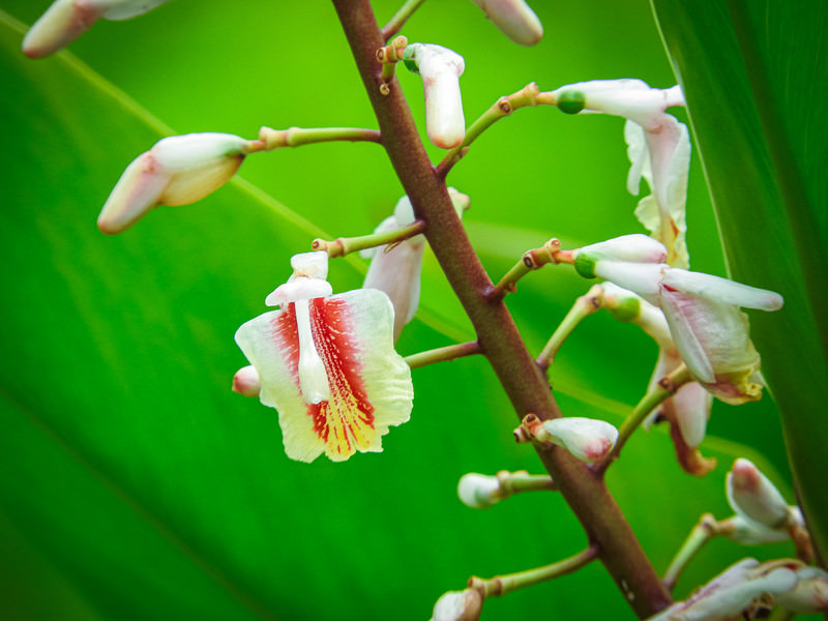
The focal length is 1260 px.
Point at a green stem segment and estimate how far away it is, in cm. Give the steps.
Location: (531, 574)
Edge pixels: (470, 588), (597, 556)
Size in pixels = √((597 − 470)² + (588 − 556)²) = 131 px
True size ≈ 1.8 cm
Distance = focal length × true size ÷ size in pixels = 1260 × 1.8 ÷ 131 = 17.3 cm
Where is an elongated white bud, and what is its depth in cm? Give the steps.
Location: (172, 175)
Edge pixels: (97, 220), (257, 142)
Size in pixels = √((257 − 97)² + (220 − 142)²) = 178 px
True size ≈ 2.2 cm
Distance = focal length × true size ÷ size in pixels = 1260 × 2.2 ÷ 178 = 15.6 cm
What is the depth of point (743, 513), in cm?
19.3
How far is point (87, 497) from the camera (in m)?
0.213
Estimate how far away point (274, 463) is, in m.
0.215
